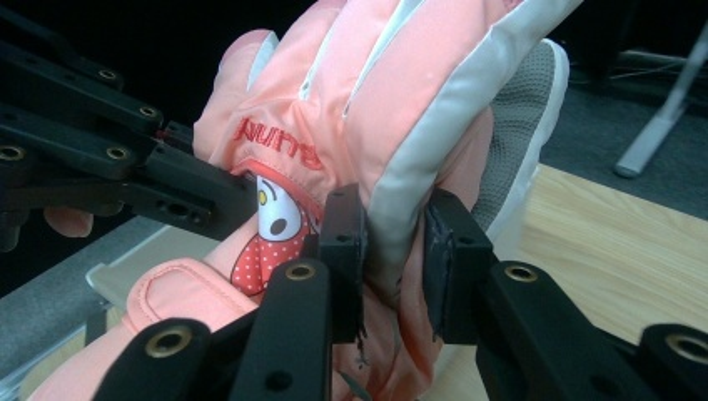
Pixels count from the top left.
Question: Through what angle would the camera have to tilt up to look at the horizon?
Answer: 44°

